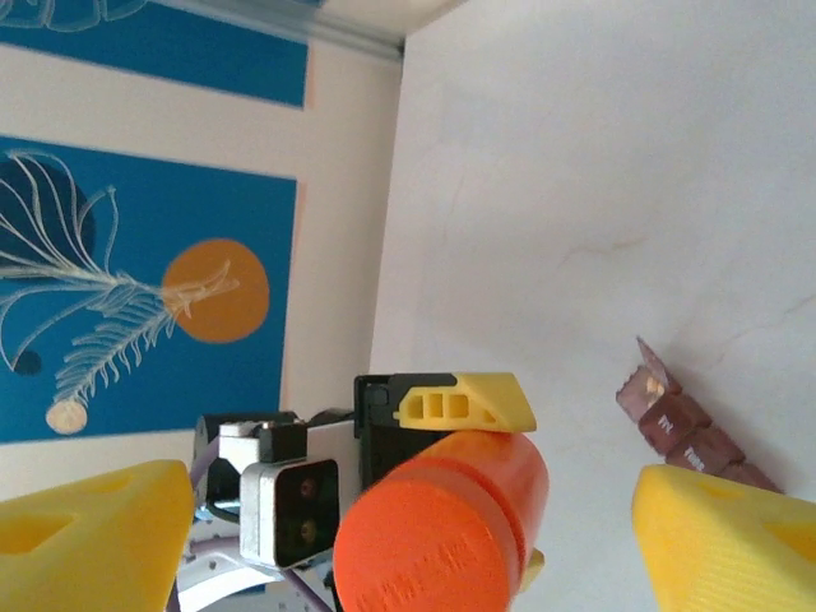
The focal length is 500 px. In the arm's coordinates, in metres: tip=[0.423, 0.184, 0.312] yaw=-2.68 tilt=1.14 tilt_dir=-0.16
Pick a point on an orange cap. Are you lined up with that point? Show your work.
Orange cap: at (440, 536)
Where the gripper would land, going straight down: right of the image
Error right in the image ≈ -0.029 m
Error up in the image ≈ -0.023 m
Image right, in the arm's axes = (cos(yaw), sin(yaw)) = (cos(-2.68), sin(-2.68)) = (-0.895, -0.445)
Image up, in the arm's axes = (-sin(yaw), cos(yaw)) = (0.445, -0.895)
Move = error right × image right + error up × image up = -0.029 × (-0.895, -0.445) + (-0.023) × (0.445, -0.895) = (0.016, 0.033) m
Goal = tip + move = (0.423, 0.184) + (0.016, 0.033) = (0.439, 0.217) m
Length of the move = √(0.016² + 0.033²) = 0.037 m
Lined up (within 0.02 m)? 0.037 ≥ 0.02, so no
